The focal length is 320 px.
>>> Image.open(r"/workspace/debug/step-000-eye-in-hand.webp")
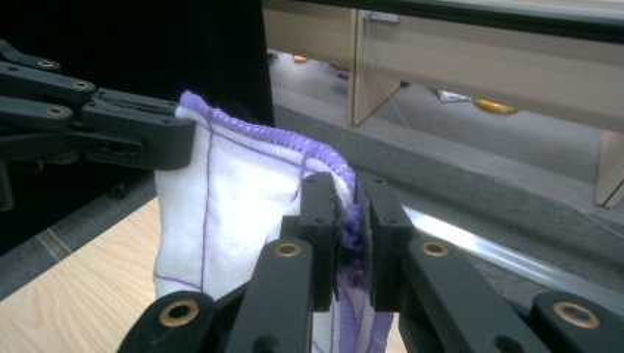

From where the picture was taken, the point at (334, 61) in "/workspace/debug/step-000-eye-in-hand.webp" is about 5.5 feet away.
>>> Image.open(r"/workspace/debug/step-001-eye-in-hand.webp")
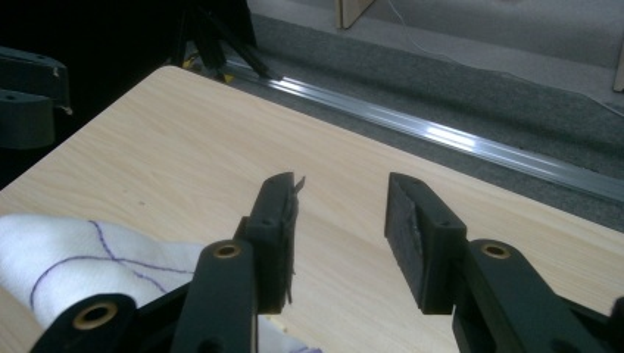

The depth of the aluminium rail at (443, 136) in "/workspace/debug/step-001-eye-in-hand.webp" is 3.7 feet.
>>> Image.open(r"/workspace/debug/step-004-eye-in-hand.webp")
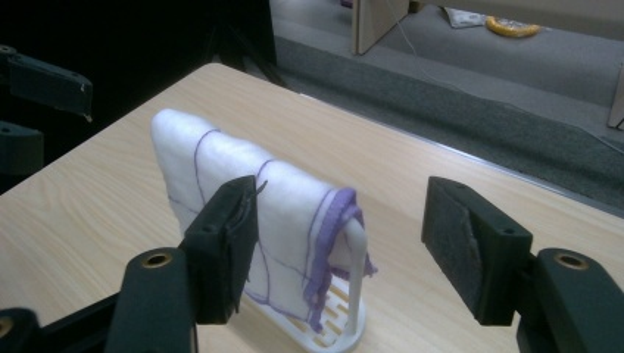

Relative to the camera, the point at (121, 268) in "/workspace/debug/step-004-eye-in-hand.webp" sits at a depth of 1.1 feet.
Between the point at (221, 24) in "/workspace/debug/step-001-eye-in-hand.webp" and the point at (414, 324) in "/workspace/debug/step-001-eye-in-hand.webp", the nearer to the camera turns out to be the point at (414, 324) in "/workspace/debug/step-001-eye-in-hand.webp".
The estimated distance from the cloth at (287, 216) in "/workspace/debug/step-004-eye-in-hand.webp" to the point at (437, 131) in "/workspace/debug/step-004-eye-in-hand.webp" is 4.2 feet.
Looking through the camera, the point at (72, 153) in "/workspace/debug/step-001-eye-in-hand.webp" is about 1.4 feet away.
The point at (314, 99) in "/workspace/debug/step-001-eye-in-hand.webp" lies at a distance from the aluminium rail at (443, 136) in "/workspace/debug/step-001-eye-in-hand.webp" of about 1.7 feet.
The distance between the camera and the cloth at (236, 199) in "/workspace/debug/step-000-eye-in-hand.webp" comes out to 0.4 feet.
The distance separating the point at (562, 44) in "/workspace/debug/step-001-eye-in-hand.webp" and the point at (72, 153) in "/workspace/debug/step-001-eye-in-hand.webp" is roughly 5.7 feet.
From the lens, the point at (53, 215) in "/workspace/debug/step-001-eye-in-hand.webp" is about 1.2 feet away.
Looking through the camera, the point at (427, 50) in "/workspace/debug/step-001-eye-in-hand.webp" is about 4.7 feet away.
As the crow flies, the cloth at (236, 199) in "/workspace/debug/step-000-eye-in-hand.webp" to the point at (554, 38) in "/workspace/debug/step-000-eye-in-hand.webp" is 4.5 feet.
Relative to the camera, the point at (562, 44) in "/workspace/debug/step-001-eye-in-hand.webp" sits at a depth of 4.4 feet.
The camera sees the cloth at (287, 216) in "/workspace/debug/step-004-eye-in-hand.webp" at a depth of 0.5 feet.
